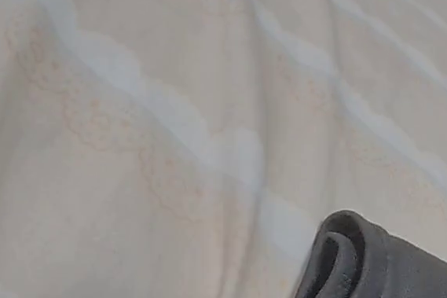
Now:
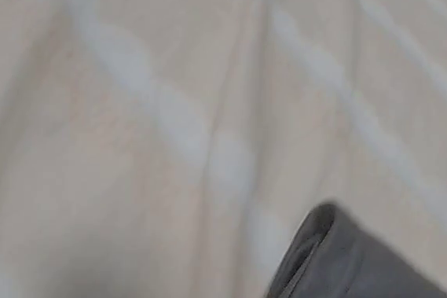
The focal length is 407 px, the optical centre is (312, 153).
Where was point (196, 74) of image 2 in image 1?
[184, 73]
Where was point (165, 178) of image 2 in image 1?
[171, 176]
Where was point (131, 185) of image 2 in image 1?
[137, 187]
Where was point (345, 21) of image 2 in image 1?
[319, 14]
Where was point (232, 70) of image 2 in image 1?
[220, 66]
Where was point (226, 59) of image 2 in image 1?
[212, 56]
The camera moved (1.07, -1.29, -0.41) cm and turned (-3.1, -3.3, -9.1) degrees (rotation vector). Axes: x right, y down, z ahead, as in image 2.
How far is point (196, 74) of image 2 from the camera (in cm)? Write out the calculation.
Match in image 1: (184, 73)
Lens distortion: small
Without the rotation = (184, 73) rotated by (3.1, 3.3, 9.1) degrees = (224, 34)
Parallax in y = 34 - 74 = -40 px
Pixels from centre = 34 - 153 = -119 px
Depth = (focal length * move down - pixels from centre * move ahead) / parallax = (407 * (-1.29) - (-119) * (-0.41)) / (-40) = (-525.03 - 48.79) / (-40) = -573.82 / (-40) = 14.3 cm
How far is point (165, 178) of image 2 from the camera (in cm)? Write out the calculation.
Match in image 1: (171, 176)
Lens distortion: too large to triangulate
Estimated depth: about 11.9 cm
